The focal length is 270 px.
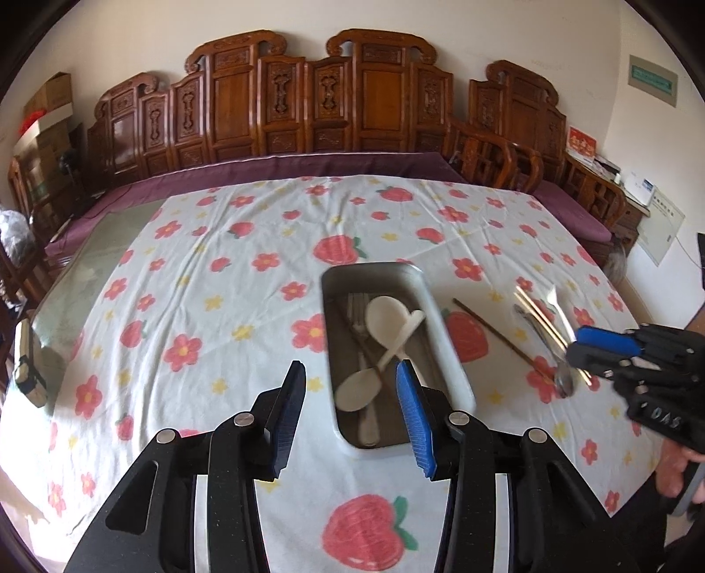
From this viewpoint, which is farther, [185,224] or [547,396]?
[185,224]

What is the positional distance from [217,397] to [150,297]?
224mm

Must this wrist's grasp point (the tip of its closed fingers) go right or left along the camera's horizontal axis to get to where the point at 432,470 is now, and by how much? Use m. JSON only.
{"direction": "right", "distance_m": 0.024}

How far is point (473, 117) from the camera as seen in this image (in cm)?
103.5

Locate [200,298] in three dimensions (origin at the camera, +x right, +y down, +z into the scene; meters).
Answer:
(-0.217, -0.002, 0.346)

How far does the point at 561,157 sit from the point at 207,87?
1964mm

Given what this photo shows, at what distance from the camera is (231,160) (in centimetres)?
107.0

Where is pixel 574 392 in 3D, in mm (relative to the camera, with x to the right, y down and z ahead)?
(298, 124, 257)

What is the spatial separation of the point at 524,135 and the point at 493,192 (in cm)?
91.3

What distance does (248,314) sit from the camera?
331 millimetres

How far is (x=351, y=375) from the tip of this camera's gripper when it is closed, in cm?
13.4

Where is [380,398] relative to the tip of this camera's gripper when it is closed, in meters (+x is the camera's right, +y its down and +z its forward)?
(0.030, 0.065, 0.133)

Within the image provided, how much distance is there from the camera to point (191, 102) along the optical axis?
2.900 feet

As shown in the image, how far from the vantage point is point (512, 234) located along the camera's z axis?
49.7cm

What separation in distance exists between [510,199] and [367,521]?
776mm

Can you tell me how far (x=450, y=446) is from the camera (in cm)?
7.0

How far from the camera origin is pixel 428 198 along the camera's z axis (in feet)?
1.872

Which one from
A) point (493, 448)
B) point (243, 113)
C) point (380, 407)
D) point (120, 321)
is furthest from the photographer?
point (243, 113)

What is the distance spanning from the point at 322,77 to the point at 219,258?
106.9 centimetres

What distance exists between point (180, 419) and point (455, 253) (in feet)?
1.518

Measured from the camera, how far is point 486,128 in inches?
41.79

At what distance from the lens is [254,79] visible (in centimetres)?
87.7

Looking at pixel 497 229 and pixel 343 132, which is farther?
pixel 343 132

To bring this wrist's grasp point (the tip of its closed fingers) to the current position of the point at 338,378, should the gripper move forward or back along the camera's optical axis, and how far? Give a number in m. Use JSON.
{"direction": "forward", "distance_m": 0.146}

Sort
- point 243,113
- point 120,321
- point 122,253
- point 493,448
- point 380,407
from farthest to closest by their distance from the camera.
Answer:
point 243,113 → point 122,253 → point 120,321 → point 380,407 → point 493,448

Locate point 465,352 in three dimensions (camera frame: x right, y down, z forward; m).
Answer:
(0.137, 0.063, 0.304)

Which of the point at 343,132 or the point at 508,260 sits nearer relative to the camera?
the point at 508,260
